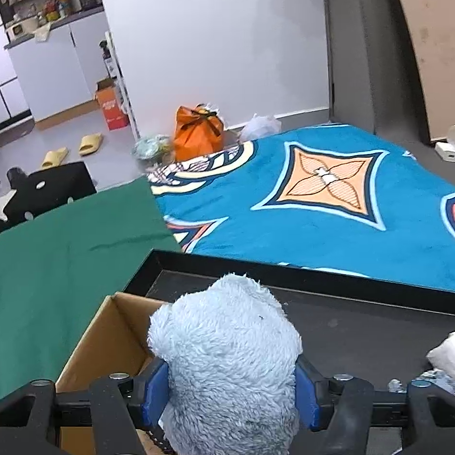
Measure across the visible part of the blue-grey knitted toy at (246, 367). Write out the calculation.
Actual size ≈ 4.4 cm
Edges: (169, 369), (294, 366)
Size in pixels = sqrt((294 - 169)^2 + (369 - 366)^2) = 125 px
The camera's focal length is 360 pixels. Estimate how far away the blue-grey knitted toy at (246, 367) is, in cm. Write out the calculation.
Depth = focal length * actual size / size in pixels = 360 * 4.4 / 125 = 12.7 cm
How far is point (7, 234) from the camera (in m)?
0.579
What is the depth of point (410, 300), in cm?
32.8
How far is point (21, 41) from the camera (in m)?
1.803
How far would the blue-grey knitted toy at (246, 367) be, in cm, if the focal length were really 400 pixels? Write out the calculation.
Depth = focal length * actual size / size in pixels = 400 * 4.4 / 125 = 14.1 cm
